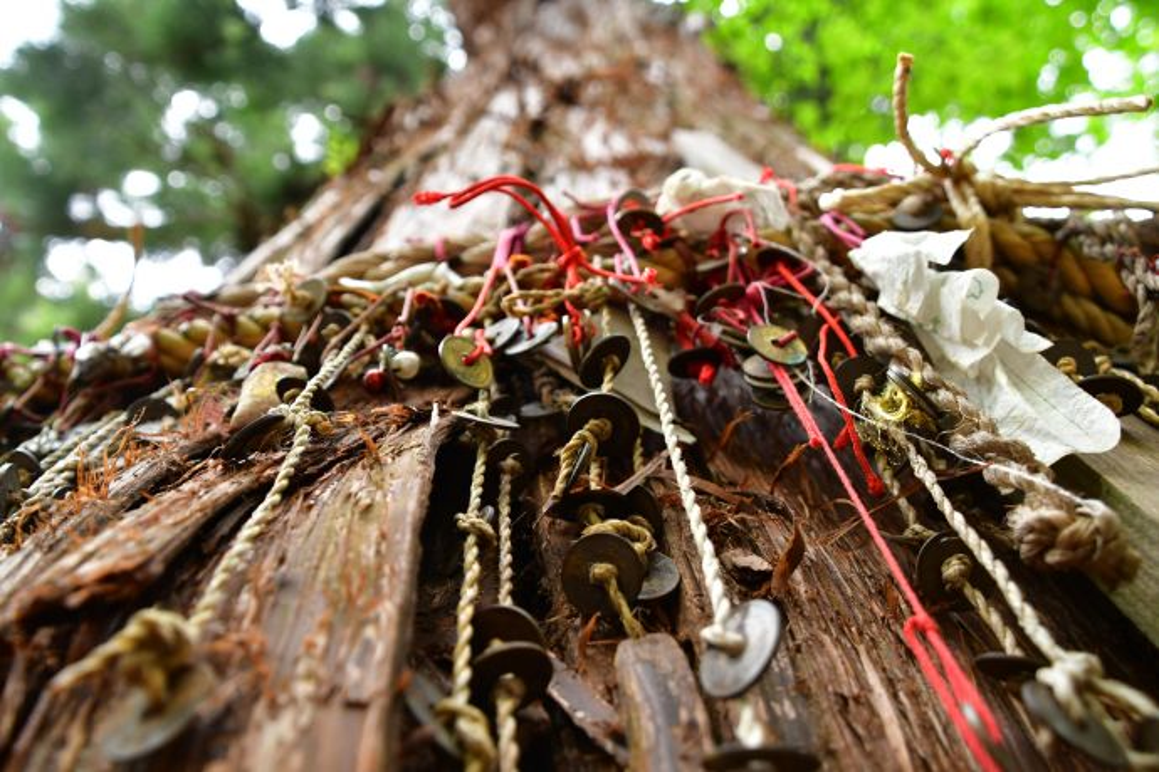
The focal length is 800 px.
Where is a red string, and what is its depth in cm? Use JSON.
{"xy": [849, 418], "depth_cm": 23.5}
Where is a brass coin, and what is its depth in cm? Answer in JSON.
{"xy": [153, 720], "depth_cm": 14.3}
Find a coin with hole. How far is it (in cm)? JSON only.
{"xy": [753, 652], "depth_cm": 16.1}
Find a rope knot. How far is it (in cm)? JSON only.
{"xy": [138, 653], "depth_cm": 14.2}
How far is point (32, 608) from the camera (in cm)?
16.4
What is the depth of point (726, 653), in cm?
16.4
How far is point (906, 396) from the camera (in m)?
0.22
